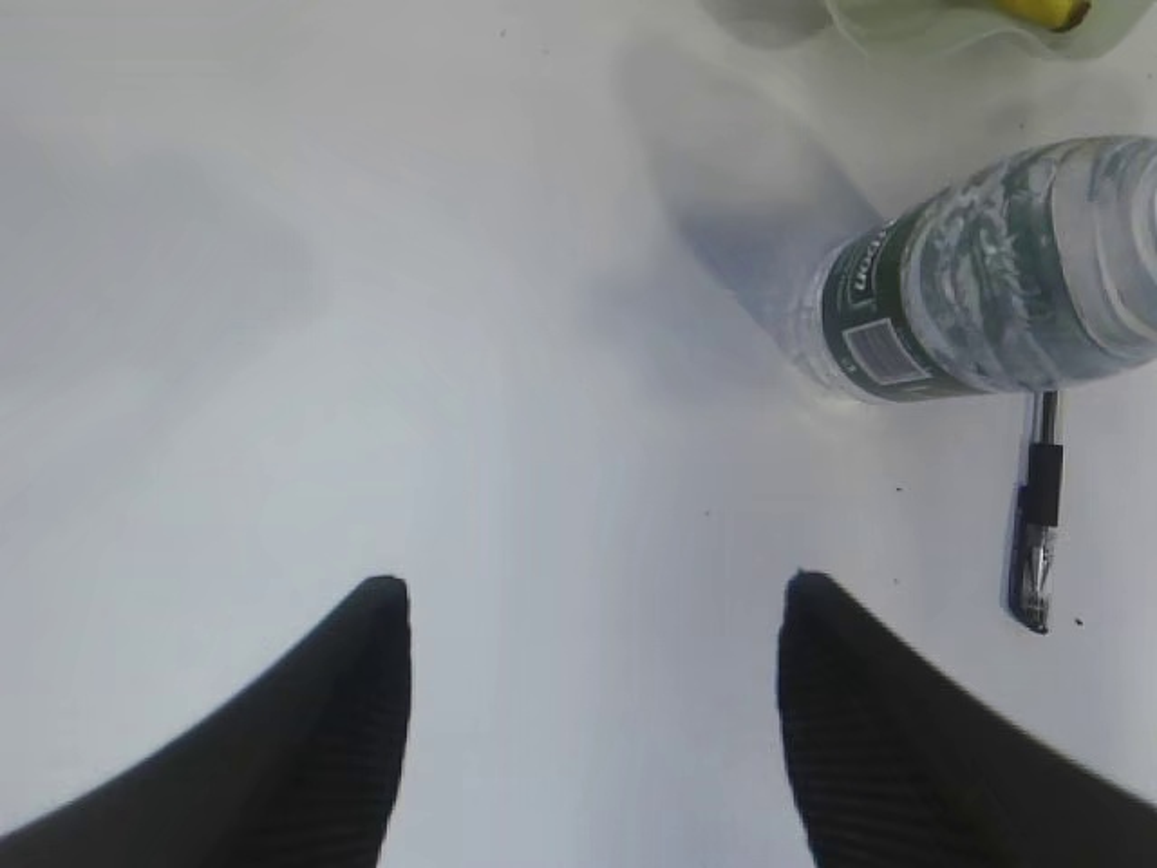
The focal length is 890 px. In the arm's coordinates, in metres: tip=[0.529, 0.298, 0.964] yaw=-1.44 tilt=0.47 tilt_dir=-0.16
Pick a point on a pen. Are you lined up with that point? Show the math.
Pen: pixel (1038, 505)
Spot straight below the gripper: (507, 542)
Gap right in the picture ≈ 0.193 m
Gap up in the picture ≈ 0.014 m
Picture right, in the arm's axes = (cos(yaw), sin(yaw)) = (cos(-1.44), sin(-1.44)) = (0.130, -0.991)
Picture up, in the arm's axes = (-sin(yaw), cos(yaw)) = (0.991, 0.130)
Move = gap right × picture right + gap up × picture up = 0.193 × (0.130, -0.991) + 0.014 × (0.991, 0.130) = (0.039, -0.189) m
Target = tip + move = (0.529, 0.298) + (0.039, -0.189) = (0.568, 0.109) m
Distance to move = √(0.039² + (-0.189)²) = 0.193 m
Lined up (within 0.02 m)? 0.193 ≥ 0.02, so no
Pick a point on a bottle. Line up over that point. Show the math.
Bottle: pixel (1015, 284)
Spot straight below the gripper: (507, 542)
Gap right in the picture ≈ 0.109 m
Gap up in the picture ≈ 0.067 m
Picture right, in the arm's axes = (cos(yaw), sin(yaw)) = (cos(-1.44), sin(-1.44)) = (0.130, -0.991)
Picture up, in the arm's axes = (-sin(yaw), cos(yaw)) = (0.991, 0.130)
Move = gap right × picture right + gap up × picture up = 0.109 × (0.130, -0.991) + 0.067 × (0.991, 0.130) = (0.081, -0.099) m
Target = tip + move = (0.529, 0.298) + (0.081, -0.099) = (0.610, 0.199) m
Distance to move = √(0.081² + (-0.099)²) = 0.128 m
Lined up to begin with (within 0.02 m)? 0.128 ≥ 0.02, so no
